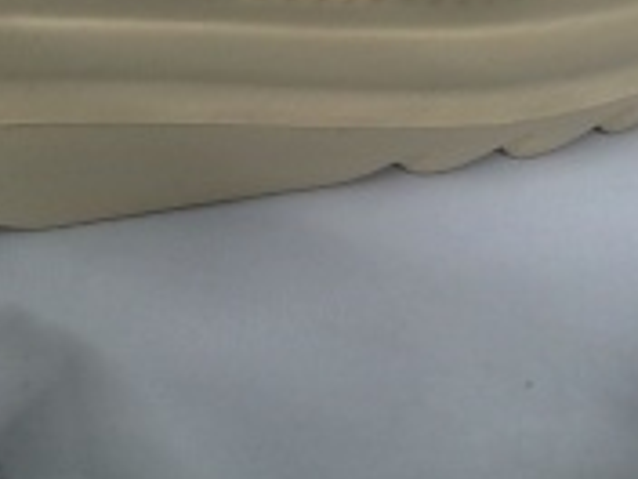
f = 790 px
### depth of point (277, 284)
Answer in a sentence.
Its depth is about 11 centimeters.

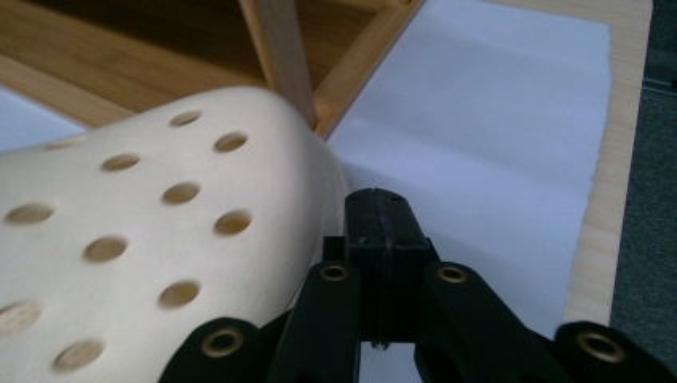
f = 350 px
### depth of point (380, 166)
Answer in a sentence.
Its depth is about 18 centimeters.

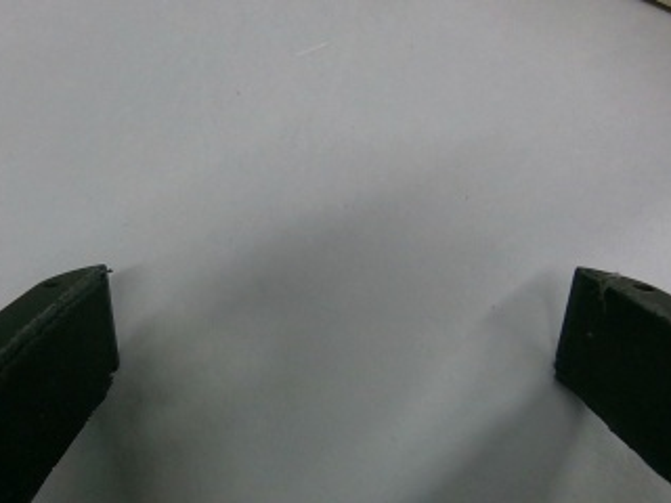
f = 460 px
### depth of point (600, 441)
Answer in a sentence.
Its depth is about 10 centimeters.

